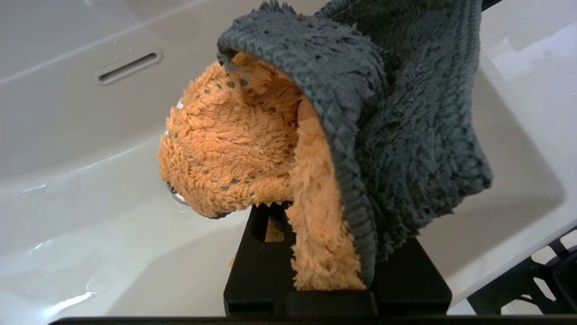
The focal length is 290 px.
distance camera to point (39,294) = 0.309 meters
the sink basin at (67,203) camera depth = 0.334 meters
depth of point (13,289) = 0.307 meters
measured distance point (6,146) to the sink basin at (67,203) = 0.085 meters
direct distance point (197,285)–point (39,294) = 0.167 meters
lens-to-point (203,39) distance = 0.325 meters
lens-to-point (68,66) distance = 0.298 meters
